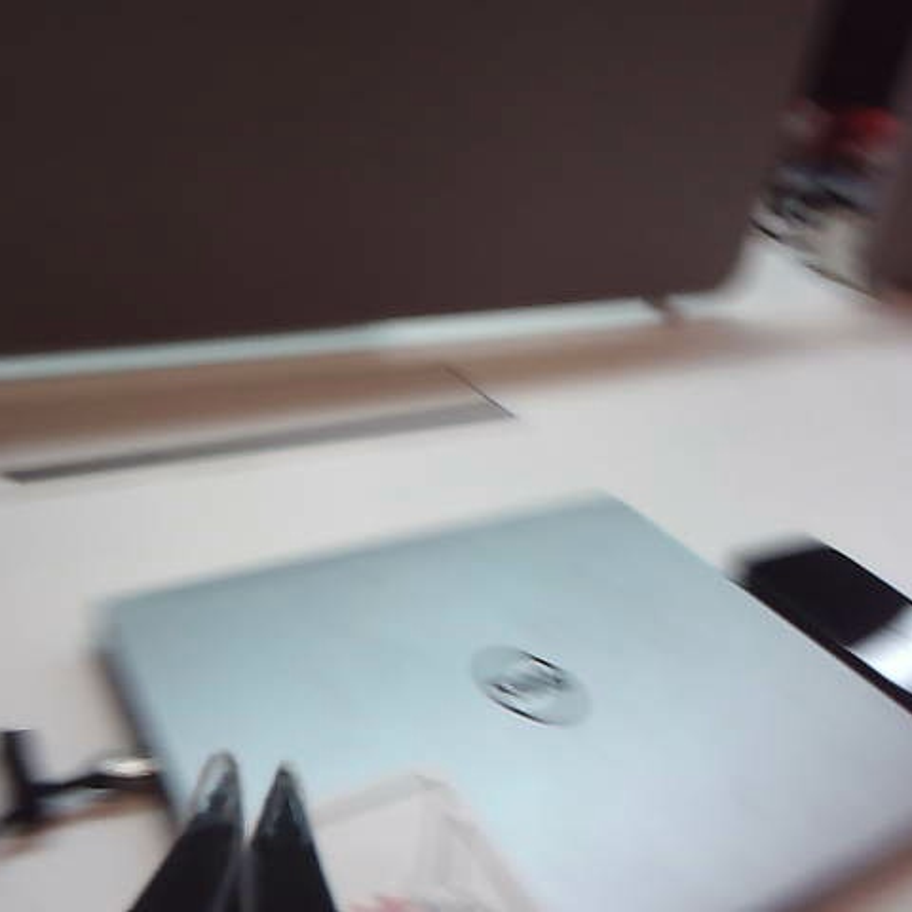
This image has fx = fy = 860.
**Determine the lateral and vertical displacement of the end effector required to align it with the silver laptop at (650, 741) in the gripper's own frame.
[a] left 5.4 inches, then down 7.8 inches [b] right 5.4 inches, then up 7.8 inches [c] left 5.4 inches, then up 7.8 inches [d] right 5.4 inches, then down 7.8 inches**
[d]

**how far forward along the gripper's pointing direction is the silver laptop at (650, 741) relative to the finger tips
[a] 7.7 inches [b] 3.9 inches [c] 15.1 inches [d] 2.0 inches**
[a]

